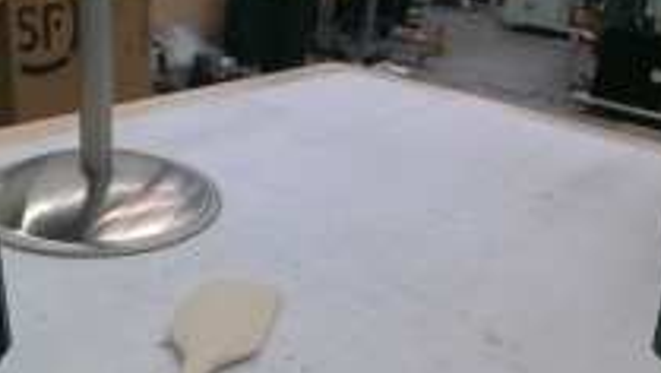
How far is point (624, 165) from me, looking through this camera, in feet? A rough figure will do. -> Looking through the camera, point (624, 165) is about 2 feet away.
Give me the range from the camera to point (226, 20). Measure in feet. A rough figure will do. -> From where the picture was taken, point (226, 20) is about 11 feet away.
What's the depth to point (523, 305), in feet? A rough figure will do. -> The scene depth at point (523, 305) is 1 foot.
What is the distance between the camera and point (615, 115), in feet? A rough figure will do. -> The distance from the camera to point (615, 115) is 11 feet.
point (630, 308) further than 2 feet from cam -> nope
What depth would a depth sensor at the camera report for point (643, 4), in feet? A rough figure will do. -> Point (643, 4) is at a depth of 11 feet.
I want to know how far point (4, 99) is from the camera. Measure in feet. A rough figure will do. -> The scene depth at point (4, 99) is 6 feet.
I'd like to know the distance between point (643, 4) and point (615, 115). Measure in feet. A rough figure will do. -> The estimated distance from point (615, 115) to point (643, 4) is 2 feet.
